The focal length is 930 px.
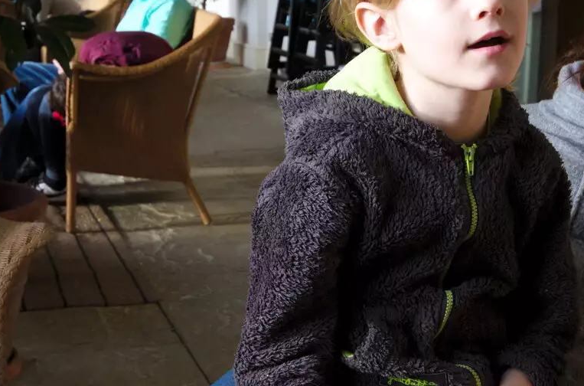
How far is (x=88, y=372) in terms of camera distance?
8.06 feet

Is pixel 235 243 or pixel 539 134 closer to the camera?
pixel 539 134

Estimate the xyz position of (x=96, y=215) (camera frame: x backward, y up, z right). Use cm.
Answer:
(-393, -10, -83)

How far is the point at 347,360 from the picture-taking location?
101 centimetres

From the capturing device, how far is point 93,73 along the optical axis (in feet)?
11.2

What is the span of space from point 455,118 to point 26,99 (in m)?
3.49

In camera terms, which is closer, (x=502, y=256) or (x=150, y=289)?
(x=502, y=256)

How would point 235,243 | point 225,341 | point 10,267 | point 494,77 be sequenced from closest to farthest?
point 494,77, point 10,267, point 225,341, point 235,243

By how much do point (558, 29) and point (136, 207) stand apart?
2.00 m

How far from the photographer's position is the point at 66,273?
3.23 m

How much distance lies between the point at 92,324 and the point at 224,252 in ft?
2.62

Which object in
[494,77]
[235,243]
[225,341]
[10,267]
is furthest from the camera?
[235,243]

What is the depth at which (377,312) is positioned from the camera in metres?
1.01

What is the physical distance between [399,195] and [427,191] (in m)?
0.03

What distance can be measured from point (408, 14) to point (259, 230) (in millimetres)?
279

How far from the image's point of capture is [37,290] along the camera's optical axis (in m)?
3.07

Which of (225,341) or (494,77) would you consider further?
(225,341)

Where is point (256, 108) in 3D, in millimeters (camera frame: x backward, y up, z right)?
(-6720, 608, -256)

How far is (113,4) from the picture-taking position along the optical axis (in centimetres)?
608

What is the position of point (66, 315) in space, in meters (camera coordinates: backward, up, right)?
(-2.85, -0.38, -0.69)

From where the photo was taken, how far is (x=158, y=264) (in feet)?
11.0

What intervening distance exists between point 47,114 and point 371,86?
10.6 feet

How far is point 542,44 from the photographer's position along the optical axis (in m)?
4.22
